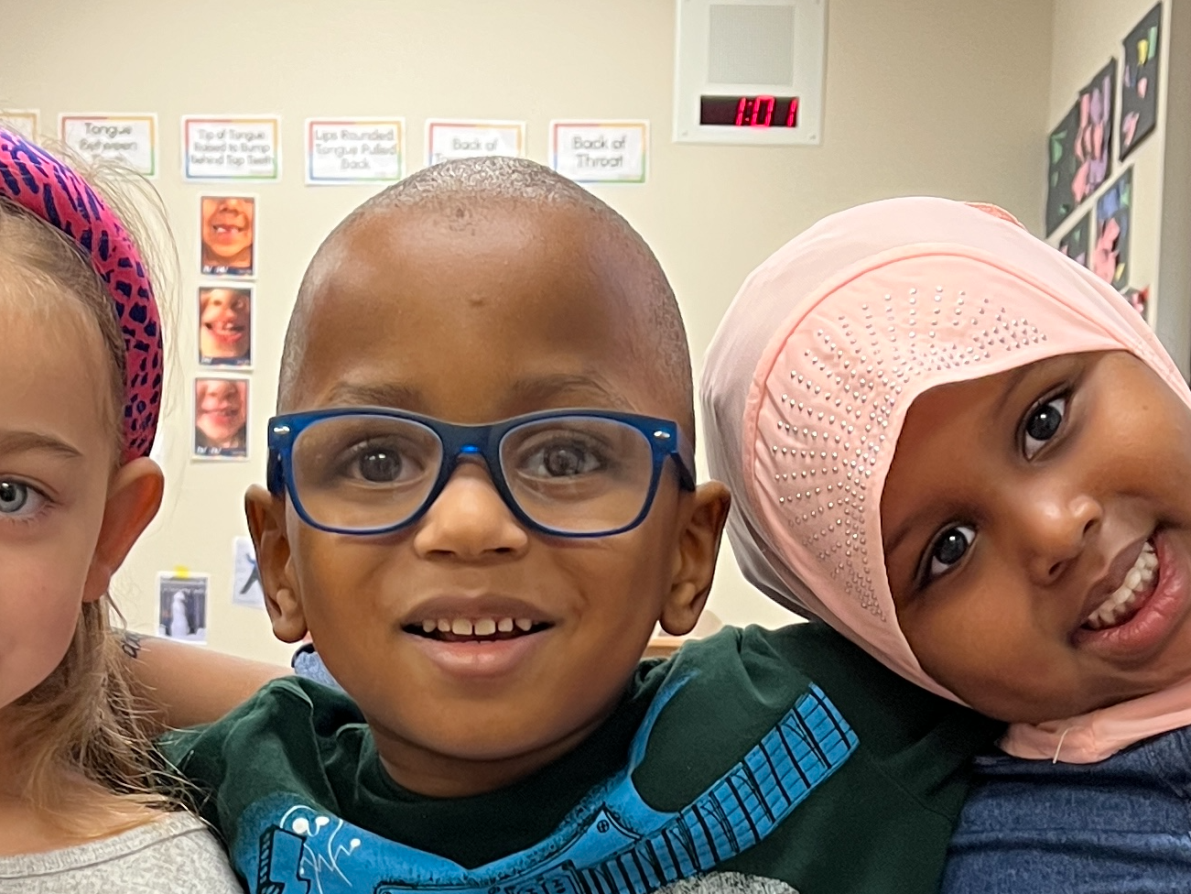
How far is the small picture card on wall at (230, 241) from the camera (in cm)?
383.4
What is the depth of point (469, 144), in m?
3.828
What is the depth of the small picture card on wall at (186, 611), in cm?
386.1
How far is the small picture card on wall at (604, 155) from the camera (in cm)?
382.4
